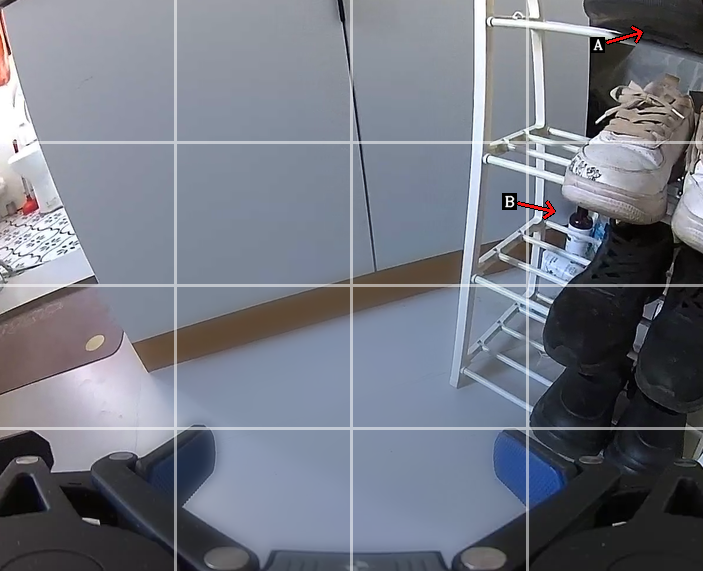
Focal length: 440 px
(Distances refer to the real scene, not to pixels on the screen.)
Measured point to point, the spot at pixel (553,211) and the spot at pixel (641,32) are 0.65 m apart.
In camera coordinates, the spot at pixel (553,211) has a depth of 0.86 m.
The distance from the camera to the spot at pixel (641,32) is 0.24 m.
